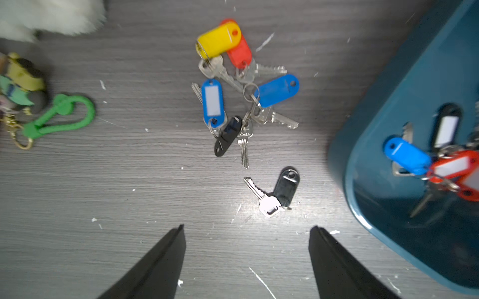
Distance from the jaw tips to the black-tagged key at (232, 130) along the approach axis? Answer in meters.
~0.100m

Distance from the jaw tips to the red tag at (240, 54) along the approach axis? Answer in meters.
~0.130m

Camera view: the black-tagged key at (232, 130) left or right of the gripper?
left

Tell me the sideways offset of the red tag at (240, 54) relative to the end effector. Answer in meters.
0.003m left

